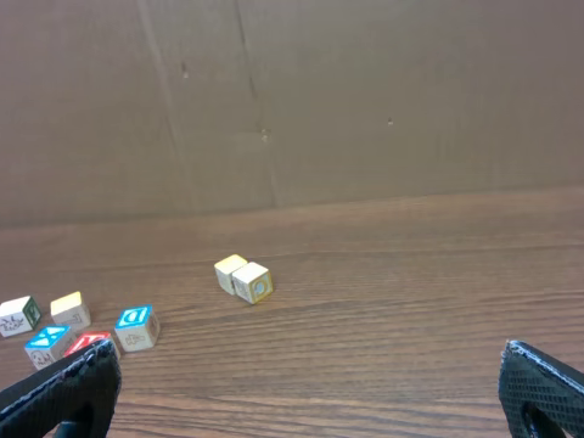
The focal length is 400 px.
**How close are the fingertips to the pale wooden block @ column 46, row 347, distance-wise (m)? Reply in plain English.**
Close to 0.377 metres.

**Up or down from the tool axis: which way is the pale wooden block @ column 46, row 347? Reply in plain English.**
It's down in the gripper's frame.

